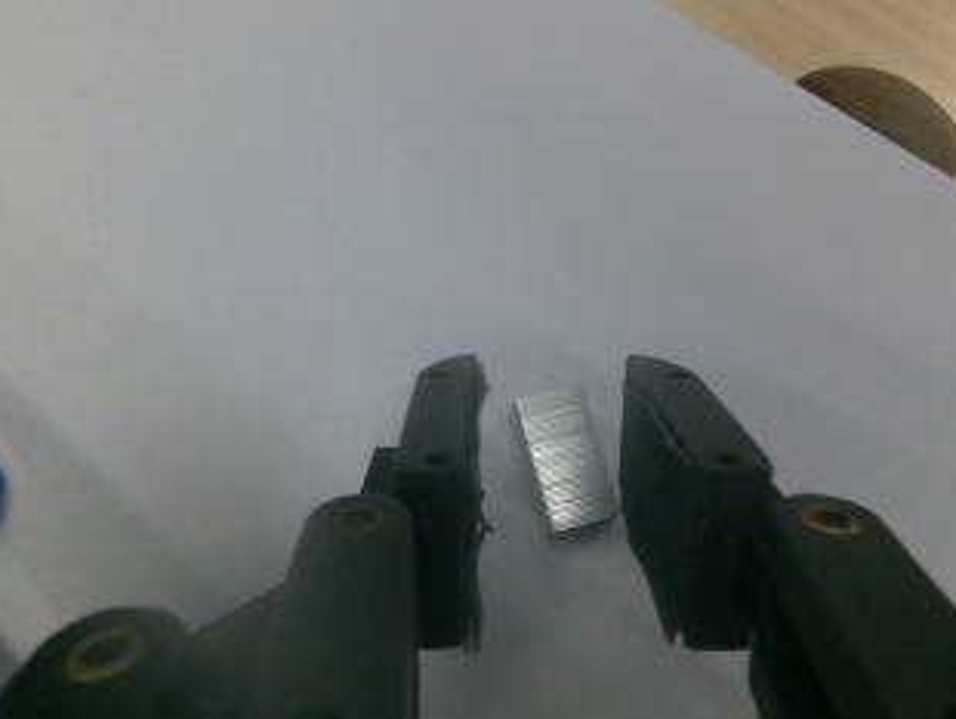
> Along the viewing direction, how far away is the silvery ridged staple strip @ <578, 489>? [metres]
Approx. 0.114 m.
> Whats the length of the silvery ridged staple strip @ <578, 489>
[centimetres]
Approx. 2.4 cm.
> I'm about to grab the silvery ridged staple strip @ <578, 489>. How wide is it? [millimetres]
Approx. 12 mm.
